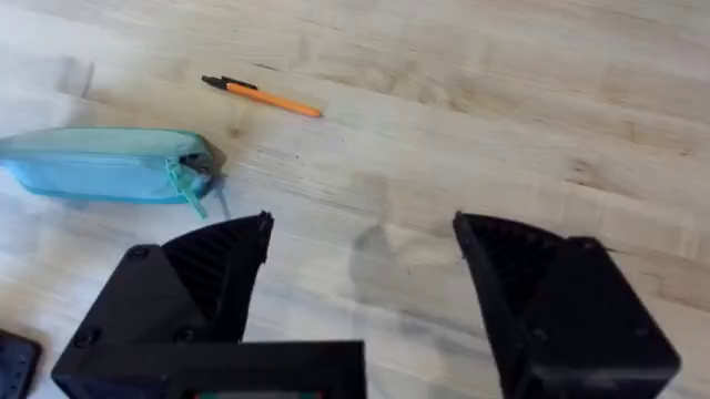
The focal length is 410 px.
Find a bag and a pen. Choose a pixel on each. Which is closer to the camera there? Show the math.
Bag: pixel (105, 165), depth ≈ 38.3 cm
Pen: pixel (261, 95), depth ≈ 46.2 cm
Compare the depths: 38.3 < 46.2
Closer to the camera: bag
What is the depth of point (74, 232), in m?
0.479
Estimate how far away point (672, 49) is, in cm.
42.7
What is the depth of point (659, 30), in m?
0.431
